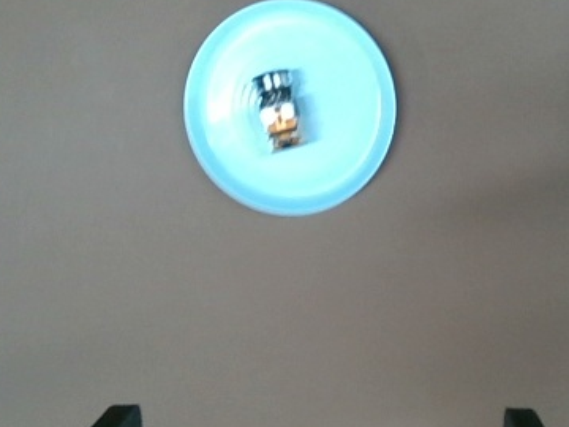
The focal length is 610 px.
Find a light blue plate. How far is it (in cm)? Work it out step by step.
Position in the image: (343, 84)
Opposite edges: (184, 106), (395, 106)
Size in pixels = 395 - 184 = 211 px
Actual size ~ 18.5 cm
Distance = focal length * actual size / size in pixels = 610 * 18.5 / 211 = 53.5 cm
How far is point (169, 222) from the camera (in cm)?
57.5
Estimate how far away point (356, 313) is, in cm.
58.7
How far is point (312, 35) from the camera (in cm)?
52.8
